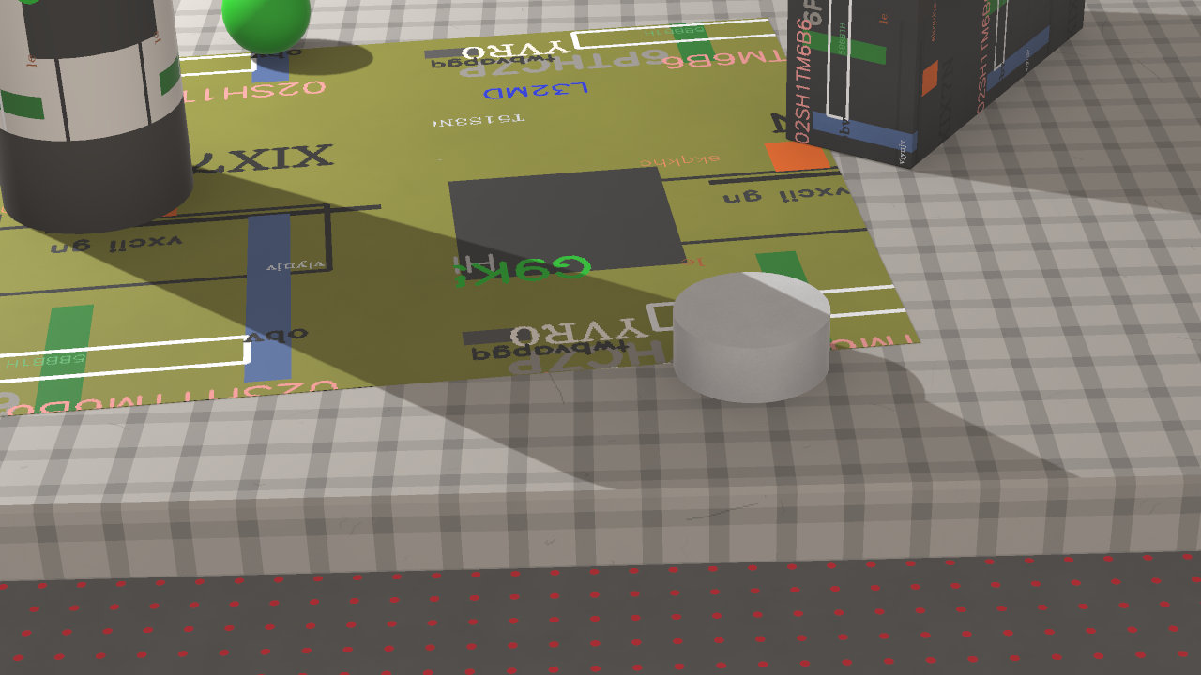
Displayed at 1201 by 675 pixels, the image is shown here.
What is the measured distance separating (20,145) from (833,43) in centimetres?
32.2

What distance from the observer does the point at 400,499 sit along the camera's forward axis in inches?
30.28

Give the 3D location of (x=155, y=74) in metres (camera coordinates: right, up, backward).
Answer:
(-0.171, 0.101, -0.922)

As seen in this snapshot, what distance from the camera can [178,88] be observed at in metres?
0.943

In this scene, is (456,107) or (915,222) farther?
(456,107)

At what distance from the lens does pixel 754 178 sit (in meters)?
0.964

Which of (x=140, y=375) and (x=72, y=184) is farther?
(x=72, y=184)

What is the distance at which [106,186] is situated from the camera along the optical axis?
927 mm

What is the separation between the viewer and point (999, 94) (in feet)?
3.364

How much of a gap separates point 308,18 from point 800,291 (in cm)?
34.0

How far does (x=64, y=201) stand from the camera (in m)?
0.929

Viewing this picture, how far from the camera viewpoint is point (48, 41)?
0.896 m

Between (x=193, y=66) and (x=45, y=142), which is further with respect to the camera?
(x=193, y=66)

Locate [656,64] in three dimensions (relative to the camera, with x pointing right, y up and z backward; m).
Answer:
(0.025, 0.122, -1.067)

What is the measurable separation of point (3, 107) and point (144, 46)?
60 millimetres

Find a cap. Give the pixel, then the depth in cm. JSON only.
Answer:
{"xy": [751, 337], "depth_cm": 80.8}

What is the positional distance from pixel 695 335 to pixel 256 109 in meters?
0.305

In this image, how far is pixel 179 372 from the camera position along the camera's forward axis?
0.840 m
